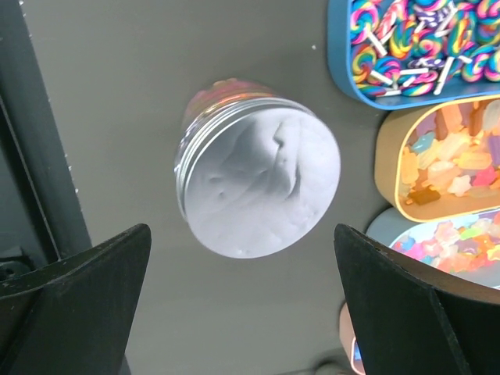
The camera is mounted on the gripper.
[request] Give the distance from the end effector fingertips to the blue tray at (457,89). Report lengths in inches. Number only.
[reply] 8
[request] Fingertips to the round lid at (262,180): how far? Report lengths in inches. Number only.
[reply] 1
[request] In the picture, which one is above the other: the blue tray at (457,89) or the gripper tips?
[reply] the blue tray at (457,89)
